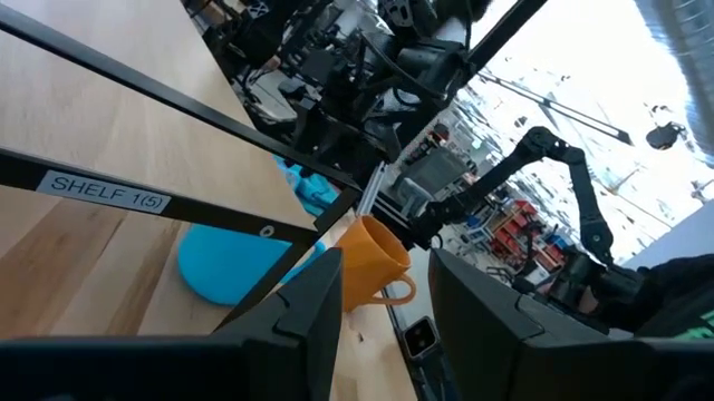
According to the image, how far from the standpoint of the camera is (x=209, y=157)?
17.2 cm

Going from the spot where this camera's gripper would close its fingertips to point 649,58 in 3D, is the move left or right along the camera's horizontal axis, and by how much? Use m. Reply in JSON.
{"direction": "right", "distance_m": 2.554}

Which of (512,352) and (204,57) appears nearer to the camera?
(512,352)

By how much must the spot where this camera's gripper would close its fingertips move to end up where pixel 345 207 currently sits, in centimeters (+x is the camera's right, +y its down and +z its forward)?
(-1.8, -1.7, 8.7)

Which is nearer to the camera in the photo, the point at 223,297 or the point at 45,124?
the point at 45,124

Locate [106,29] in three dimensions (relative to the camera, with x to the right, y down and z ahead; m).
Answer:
(-0.138, -0.095, 0.195)

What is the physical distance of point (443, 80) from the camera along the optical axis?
1.480 feet

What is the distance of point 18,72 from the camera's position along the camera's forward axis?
0.119 meters

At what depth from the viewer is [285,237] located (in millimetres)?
186

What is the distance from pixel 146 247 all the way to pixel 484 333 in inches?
12.32

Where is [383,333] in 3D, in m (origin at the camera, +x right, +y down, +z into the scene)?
(0.032, 0.173, 0.482)

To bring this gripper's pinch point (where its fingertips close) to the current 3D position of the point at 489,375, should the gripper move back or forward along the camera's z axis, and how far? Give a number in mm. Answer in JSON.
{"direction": "back", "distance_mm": 40}

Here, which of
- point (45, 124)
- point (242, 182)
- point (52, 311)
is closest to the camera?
point (45, 124)

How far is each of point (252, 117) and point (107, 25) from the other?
53.8 centimetres

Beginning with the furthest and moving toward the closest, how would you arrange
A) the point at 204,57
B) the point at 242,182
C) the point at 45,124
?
the point at 204,57
the point at 242,182
the point at 45,124

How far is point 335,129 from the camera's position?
0.487 meters

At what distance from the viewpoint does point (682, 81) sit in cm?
294.5

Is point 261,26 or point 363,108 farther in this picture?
point 261,26

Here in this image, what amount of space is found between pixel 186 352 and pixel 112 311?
0.266 meters

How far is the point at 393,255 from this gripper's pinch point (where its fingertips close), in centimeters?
36.4

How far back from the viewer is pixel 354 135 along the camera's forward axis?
1.558 ft

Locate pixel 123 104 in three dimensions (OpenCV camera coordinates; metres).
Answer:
(-0.100, -0.042, 0.151)

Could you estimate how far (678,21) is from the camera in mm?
2727

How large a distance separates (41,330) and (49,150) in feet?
0.536

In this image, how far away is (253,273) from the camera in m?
0.279

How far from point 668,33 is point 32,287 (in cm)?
391.4

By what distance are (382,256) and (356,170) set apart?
13.5 cm
